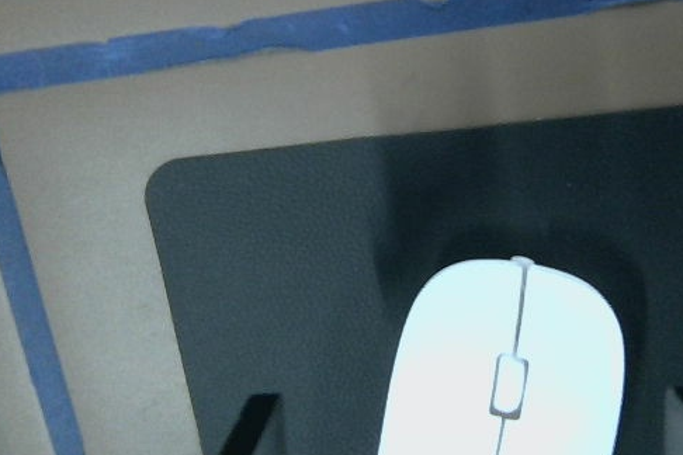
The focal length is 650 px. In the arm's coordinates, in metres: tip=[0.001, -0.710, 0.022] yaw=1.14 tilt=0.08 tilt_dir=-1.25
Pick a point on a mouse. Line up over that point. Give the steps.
Mouse: pixel (506, 396)
Spot straight below the gripper: (471, 407)
Error right in the picture ≈ 0.009 m
Error up in the picture ≈ 0.003 m
Picture right, in the arm's axes = (cos(yaw), sin(yaw)) = (cos(1.14), sin(1.14)) = (0.418, 0.909)
Picture up, in the arm's axes = (-sin(yaw), cos(yaw)) = (-0.909, 0.418)
Move = error right × picture right + error up × picture up = 0.009 × (0.418, 0.909) + 0.003 × (-0.909, 0.418) = (0.001, 0.009) m
New position = tip + move = (0.001, -0.710) + (0.001, 0.009) = (0.002, -0.701) m
Length of the move = √(0.001² + 0.009²) = 0.009 m
Already lined up (within 0.02 m)? 0.009 < 0.02, so yes
